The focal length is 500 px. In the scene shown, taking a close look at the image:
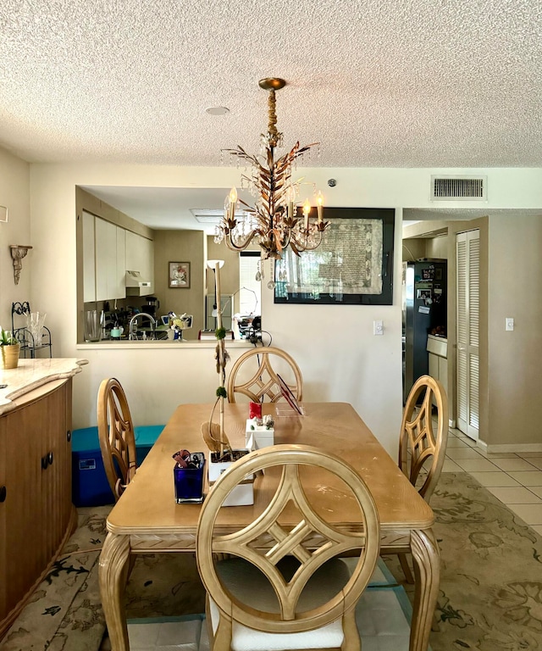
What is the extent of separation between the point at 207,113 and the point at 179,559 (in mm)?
2315

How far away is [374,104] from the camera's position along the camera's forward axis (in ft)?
8.08

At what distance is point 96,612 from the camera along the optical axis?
2.17 meters

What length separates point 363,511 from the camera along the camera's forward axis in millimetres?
1258

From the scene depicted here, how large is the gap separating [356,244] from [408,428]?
1.92 metres

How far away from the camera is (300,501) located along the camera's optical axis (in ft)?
4.14

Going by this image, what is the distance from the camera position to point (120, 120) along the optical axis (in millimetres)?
2703

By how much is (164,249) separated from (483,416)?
4.68 metres

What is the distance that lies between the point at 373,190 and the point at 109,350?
92.2 inches

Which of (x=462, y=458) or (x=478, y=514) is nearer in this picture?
(x=478, y=514)

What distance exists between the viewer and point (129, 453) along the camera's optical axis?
2402 millimetres

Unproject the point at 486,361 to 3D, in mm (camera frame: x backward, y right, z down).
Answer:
(-4387, 1881, 314)

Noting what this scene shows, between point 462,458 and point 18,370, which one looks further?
point 462,458

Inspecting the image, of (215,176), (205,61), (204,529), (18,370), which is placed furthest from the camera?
(215,176)

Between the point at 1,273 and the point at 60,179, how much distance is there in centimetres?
86

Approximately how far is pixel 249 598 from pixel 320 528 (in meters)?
0.44

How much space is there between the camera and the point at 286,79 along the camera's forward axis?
2152mm

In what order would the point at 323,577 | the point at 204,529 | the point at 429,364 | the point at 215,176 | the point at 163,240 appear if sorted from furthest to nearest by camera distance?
the point at 163,240 → the point at 429,364 → the point at 215,176 → the point at 323,577 → the point at 204,529

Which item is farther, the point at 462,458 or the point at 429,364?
the point at 429,364

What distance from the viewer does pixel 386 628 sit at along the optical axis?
2.04 m

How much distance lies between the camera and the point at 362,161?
3633 millimetres

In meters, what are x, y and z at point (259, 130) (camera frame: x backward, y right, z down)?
(-2.88, -0.07, -1.12)

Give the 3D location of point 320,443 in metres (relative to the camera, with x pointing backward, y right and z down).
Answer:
(-2.18, 0.21, 0.51)
